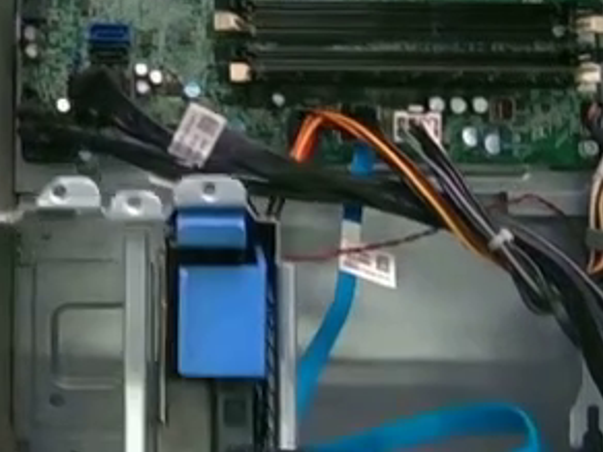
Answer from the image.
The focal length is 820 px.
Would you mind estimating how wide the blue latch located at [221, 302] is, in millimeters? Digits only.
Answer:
22
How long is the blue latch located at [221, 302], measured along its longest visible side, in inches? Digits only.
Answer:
1.6
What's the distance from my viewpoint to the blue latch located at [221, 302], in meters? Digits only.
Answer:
0.198
